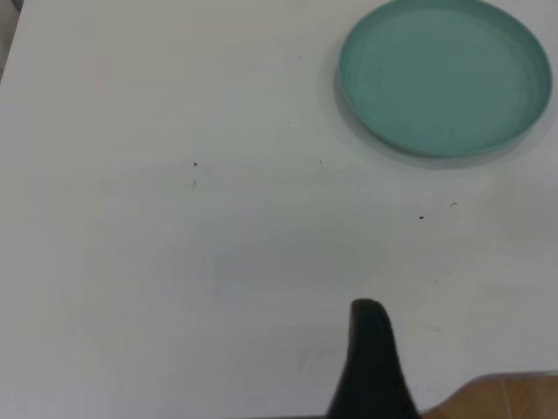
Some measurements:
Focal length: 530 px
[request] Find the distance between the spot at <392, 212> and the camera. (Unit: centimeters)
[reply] Looks like 47.3 centimeters.
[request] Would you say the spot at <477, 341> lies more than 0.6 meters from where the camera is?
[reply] no
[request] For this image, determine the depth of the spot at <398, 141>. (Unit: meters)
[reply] 0.494 meters or so.
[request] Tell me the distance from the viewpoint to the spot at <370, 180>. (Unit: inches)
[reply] The spot at <370, 180> sits about 19.2 inches away.
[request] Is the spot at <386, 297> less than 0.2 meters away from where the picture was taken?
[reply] no
